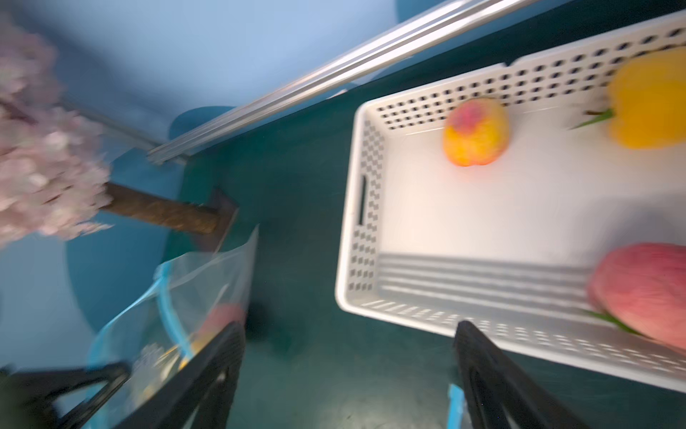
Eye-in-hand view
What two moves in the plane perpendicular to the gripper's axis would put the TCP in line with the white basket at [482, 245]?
6.5 in right, then 3.3 in down

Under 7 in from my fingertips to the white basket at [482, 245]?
no

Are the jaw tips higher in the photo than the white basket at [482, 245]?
no

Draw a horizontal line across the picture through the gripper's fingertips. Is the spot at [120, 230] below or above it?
above

